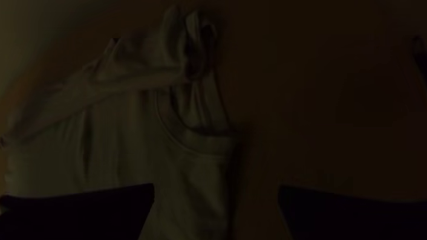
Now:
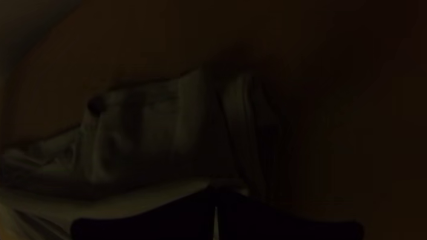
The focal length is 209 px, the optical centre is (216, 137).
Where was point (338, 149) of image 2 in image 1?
[257, 45]
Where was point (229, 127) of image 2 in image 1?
[189, 30]
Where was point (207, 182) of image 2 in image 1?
[174, 51]
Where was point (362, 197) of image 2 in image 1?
[283, 71]
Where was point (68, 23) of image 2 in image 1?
[106, 14]
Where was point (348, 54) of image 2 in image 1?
[263, 7]
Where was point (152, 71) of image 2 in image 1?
[156, 26]
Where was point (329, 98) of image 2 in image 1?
[250, 24]
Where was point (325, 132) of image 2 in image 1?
[247, 38]
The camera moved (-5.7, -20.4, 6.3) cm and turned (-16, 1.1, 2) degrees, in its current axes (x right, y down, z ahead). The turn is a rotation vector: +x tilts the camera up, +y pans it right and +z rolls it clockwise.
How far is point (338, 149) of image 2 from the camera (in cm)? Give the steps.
Match in image 1: (257, 45)
Lens distortion: too large to triangulate
Depth by eye ≈ 15.3 cm
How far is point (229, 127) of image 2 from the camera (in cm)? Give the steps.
Match in image 1: (189, 30)
Lens distortion: too large to triangulate
Depth by eye ≈ 14.5 cm
